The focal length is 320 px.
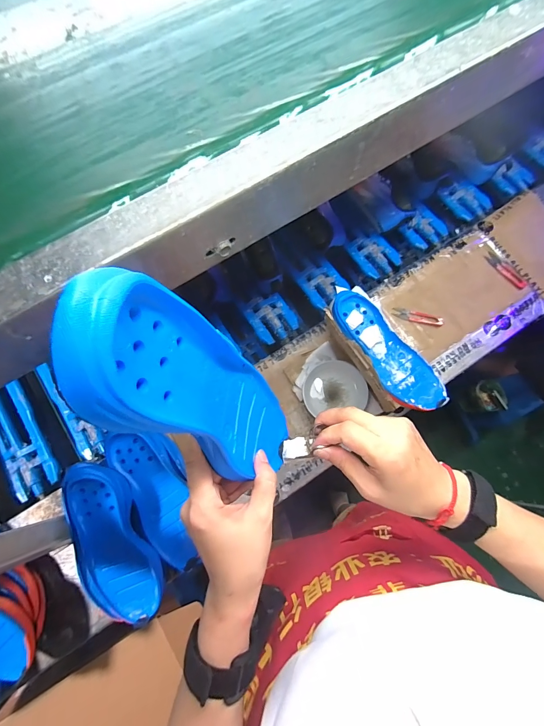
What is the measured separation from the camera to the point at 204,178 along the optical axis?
0.898ft

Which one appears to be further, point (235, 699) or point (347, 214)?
point (347, 214)

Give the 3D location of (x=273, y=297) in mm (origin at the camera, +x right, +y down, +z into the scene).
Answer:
(5, -141, 707)

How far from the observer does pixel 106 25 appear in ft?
1.091

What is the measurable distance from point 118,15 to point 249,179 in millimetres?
237

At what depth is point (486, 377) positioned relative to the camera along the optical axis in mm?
1085

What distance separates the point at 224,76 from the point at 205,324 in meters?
0.263

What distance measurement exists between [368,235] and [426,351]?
0.309 meters

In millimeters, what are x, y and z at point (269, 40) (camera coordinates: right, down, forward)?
(-1, -310, 322)

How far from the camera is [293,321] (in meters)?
0.693

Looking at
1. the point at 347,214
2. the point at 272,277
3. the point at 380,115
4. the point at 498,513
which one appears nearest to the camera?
the point at 498,513

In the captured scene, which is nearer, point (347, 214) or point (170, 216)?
point (170, 216)

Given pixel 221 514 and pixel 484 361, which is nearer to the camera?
pixel 221 514

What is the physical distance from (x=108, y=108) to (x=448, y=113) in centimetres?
34.8

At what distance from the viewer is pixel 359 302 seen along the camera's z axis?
0.576 meters

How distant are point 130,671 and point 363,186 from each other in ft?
3.695

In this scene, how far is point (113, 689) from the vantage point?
59.3cm

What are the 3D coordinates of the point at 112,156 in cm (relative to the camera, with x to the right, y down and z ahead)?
(-13.4, -17.3, 28.3)

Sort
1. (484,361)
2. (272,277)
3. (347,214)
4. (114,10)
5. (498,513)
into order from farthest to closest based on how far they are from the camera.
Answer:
(484,361) > (347,214) > (272,277) > (114,10) > (498,513)

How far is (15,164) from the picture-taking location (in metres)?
0.285

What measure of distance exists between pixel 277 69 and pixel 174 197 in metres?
0.167

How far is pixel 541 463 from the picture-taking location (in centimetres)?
124.7

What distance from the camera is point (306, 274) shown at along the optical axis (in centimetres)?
71.6
